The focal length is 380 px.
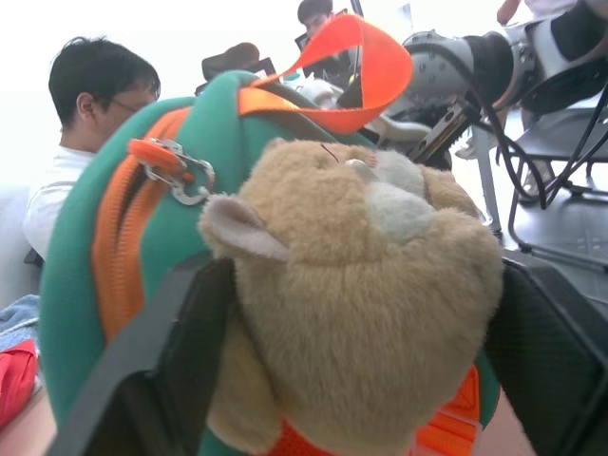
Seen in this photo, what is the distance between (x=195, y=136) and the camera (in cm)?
12.4

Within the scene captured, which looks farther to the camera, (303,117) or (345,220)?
(303,117)

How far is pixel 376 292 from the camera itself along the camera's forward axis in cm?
7.4

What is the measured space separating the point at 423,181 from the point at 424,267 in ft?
0.12

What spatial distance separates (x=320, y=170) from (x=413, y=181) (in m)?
0.03

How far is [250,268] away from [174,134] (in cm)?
6.7

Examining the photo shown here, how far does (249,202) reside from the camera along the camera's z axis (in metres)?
0.09

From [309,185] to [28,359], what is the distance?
540mm

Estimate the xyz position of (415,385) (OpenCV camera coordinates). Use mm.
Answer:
(22, 31, 74)

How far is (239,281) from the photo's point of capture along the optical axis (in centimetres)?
8.5

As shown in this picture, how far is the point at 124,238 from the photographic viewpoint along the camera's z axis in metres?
0.10

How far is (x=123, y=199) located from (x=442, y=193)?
0.09 metres

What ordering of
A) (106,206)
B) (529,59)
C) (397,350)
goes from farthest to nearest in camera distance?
(529,59), (106,206), (397,350)

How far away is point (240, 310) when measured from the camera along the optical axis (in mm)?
85

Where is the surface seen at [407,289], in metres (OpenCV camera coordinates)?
(0.020, 0.012, 0.073)

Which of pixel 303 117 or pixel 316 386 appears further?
pixel 303 117

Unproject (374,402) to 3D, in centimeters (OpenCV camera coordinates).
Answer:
(1.4, 3.5, 7.5)

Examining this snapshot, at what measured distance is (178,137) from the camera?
125mm

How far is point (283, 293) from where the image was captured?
0.262 ft

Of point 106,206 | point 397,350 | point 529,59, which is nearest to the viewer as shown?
point 397,350

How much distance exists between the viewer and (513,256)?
0.267ft

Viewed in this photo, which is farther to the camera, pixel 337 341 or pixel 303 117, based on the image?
pixel 303 117

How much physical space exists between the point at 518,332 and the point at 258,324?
0.06 meters
